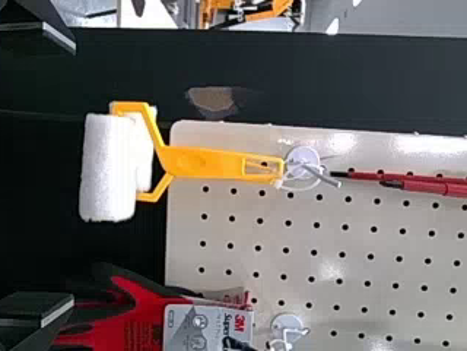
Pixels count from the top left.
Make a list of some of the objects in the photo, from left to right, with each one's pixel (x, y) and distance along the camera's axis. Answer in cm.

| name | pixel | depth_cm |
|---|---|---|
| white suction hook | [286, 329] | 33.0 |
| white suction hook | [304, 161] | 31.4 |

